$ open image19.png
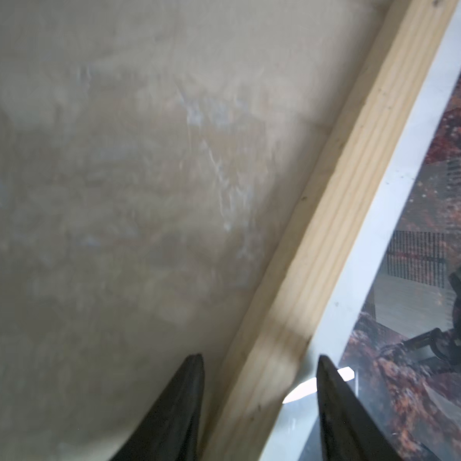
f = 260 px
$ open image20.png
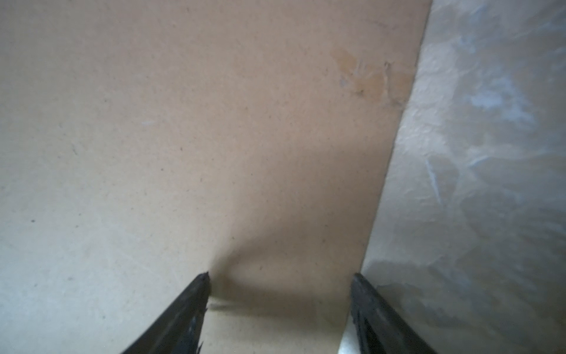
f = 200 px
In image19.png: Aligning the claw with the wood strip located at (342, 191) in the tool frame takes 3.2 centimeters right and 5.4 centimeters up.
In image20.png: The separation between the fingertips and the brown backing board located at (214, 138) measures 7.6 centimeters.
